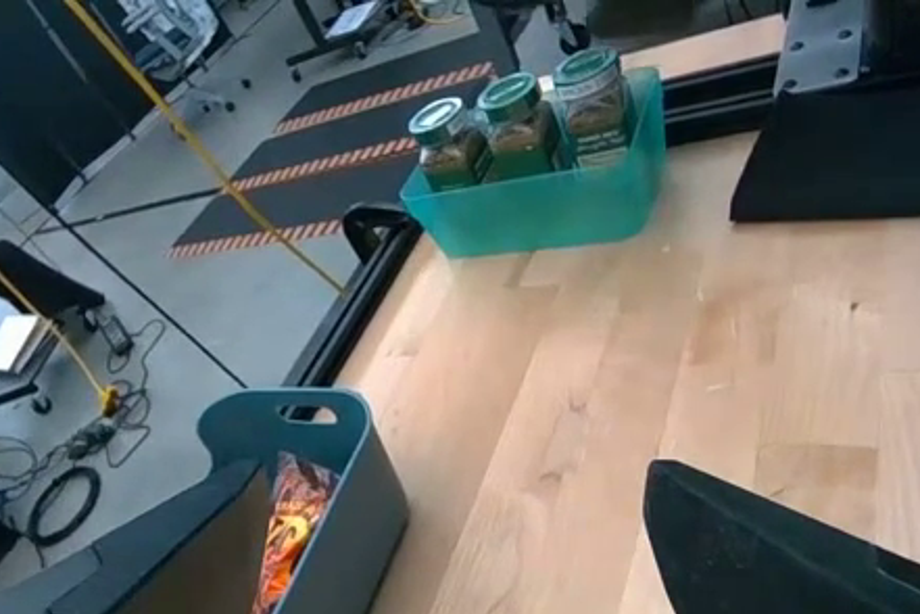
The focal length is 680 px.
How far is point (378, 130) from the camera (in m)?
3.273
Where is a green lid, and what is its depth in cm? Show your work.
Pixel: (507, 101)
Endpoints: (478, 101), (540, 94)
Apparent size = √((540 - 478)² + (101 - 94)²) = 62 px
Physical size ≈ 4.4 cm
Distance from the camera = focal length × physical size / apparent size = 680 × 4.4 / 62 = 48.3 cm
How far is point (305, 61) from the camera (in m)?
4.790
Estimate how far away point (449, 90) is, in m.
3.208
